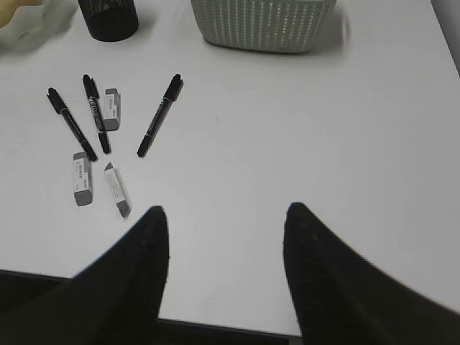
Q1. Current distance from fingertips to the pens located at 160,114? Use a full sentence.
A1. The pens located at 160,114 sit 32.6 centimeters from the gripper's fingertips.

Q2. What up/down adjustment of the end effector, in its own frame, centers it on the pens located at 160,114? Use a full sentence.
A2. The up/down move of the end effector in its own frame that lines it up with the pens located at 160,114 is 5.4 centimeters down.

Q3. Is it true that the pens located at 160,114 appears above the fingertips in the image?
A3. Yes.

